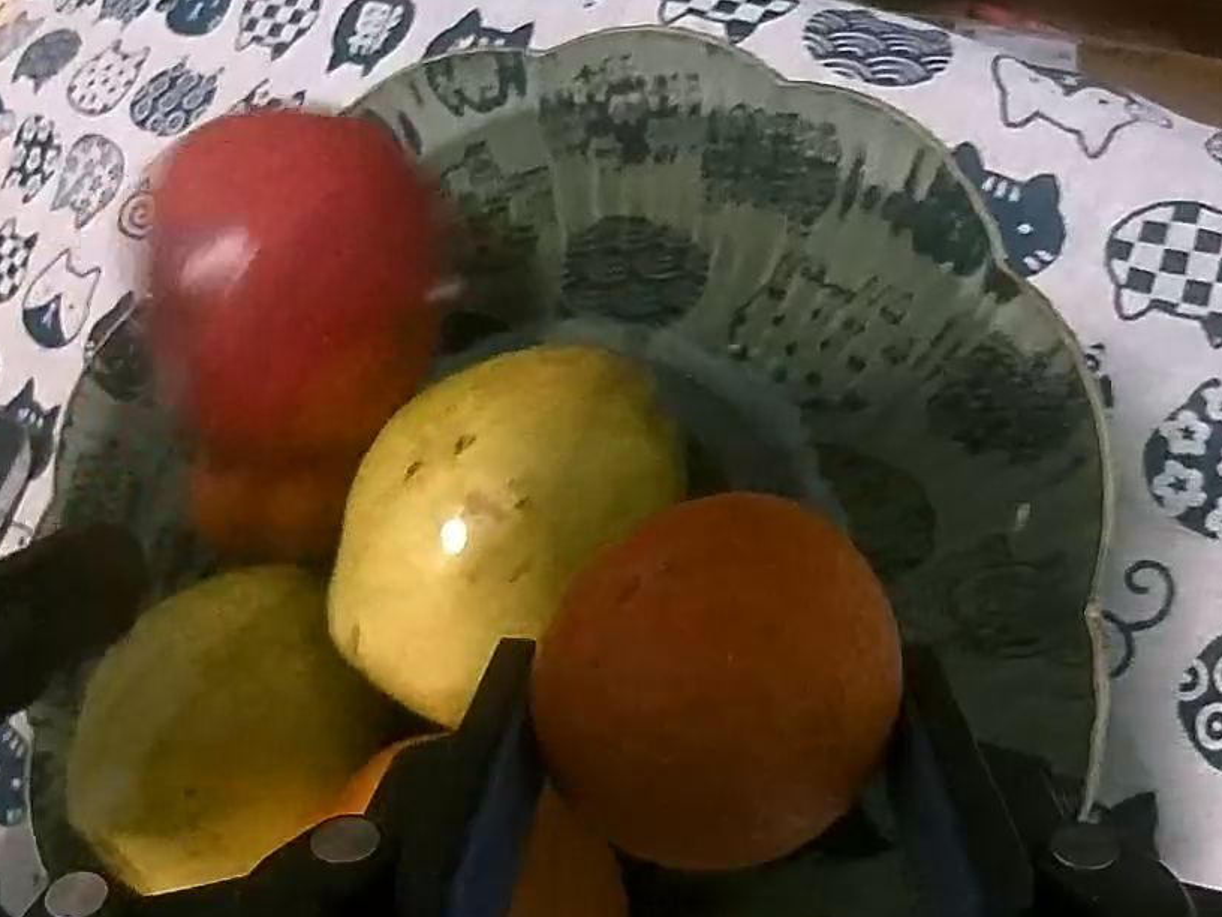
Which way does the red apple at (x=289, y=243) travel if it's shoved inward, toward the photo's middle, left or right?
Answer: right
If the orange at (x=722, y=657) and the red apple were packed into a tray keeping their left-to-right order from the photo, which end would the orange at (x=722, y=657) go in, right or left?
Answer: right
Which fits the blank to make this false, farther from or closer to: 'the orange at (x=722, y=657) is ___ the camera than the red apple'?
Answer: farther from
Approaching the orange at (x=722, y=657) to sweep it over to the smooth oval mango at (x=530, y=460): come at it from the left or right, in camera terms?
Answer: right
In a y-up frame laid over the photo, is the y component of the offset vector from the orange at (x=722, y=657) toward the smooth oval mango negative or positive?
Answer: positive
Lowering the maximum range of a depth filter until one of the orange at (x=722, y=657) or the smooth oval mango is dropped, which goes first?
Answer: the smooth oval mango
